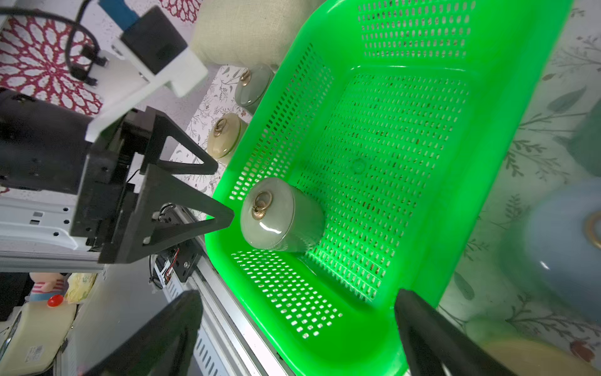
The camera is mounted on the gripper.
point column 311, row 175 range from camera	336 mm
point column 154, row 174–point column 223, row 249 distance	151 mm
depth at point column 310, row 63	320 mm
point column 243, row 218 depth value	253 mm
camera distance difference point column 333, row 99 vs point column 154, row 174	224 mm
point column 223, row 249 depth (from camera)	260 mm
